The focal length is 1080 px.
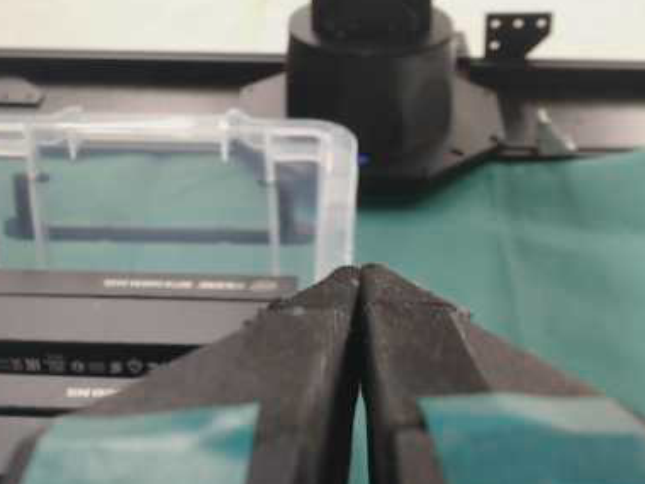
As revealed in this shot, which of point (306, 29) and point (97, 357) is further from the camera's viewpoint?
point (306, 29)

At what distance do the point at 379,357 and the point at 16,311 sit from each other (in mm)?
393

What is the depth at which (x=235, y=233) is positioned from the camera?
1.845 feet

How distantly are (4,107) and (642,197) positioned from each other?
0.54 meters

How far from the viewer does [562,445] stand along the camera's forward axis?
0.09m

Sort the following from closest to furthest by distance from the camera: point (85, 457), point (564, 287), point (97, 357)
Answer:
point (85, 457)
point (97, 357)
point (564, 287)

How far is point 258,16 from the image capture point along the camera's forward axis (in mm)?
3042

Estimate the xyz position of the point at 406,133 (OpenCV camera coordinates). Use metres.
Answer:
(0.065, -0.084, 0.832)

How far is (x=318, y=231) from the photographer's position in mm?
502

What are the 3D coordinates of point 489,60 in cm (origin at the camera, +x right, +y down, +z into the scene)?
(15.3, -16.6, 98.8)

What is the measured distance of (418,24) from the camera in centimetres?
80.9

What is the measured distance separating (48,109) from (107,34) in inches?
80.86

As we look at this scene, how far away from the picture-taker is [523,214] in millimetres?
788

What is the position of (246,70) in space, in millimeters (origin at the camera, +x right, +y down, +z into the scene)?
(-69, -156, 988)

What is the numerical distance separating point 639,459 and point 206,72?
926 millimetres

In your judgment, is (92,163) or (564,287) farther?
(564,287)

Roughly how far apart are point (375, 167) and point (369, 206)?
3.5 centimetres

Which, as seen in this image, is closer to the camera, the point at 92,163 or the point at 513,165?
the point at 92,163

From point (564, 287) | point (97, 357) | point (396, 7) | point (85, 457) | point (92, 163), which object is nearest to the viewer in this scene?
point (85, 457)

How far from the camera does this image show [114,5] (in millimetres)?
3096

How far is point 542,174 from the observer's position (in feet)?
2.73

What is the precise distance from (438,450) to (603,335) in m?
0.58

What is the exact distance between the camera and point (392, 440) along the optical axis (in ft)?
0.33
